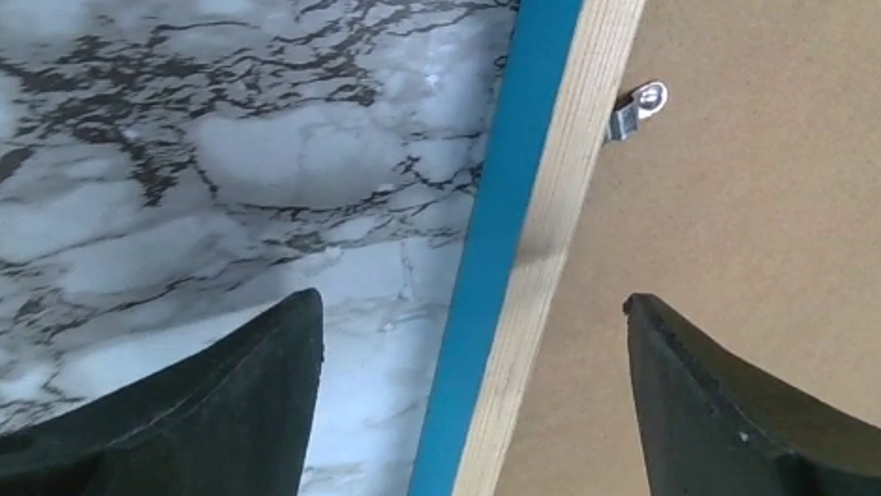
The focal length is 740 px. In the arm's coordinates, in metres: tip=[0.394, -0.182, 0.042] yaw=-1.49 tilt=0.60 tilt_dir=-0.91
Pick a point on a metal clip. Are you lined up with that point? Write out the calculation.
Metal clip: pixel (645, 102)
Spot straight below the gripper: (422, 247)
Gap right in the picture ~ 0.051 m
Gap up in the picture ~ 0.029 m
Picture right, in the arm's axes = (cos(yaw), sin(yaw)) = (cos(-1.49), sin(-1.49)) = (0.081, -0.997)
Picture up, in the arm's axes = (-sin(yaw), cos(yaw)) = (0.997, 0.081)
Move = gap right * picture right + gap up * picture up = 0.051 * (0.081, -0.997) + 0.029 * (0.997, 0.081) = (0.033, -0.048) m
Goal = tip + move = (0.394, -0.182) + (0.033, -0.048) = (0.427, -0.230) m
Length of the move = sqrt(0.033**2 + (-0.048)**2) = 0.058 m
Lined up (within 0.02 m)? 0.058 >= 0.02, so no
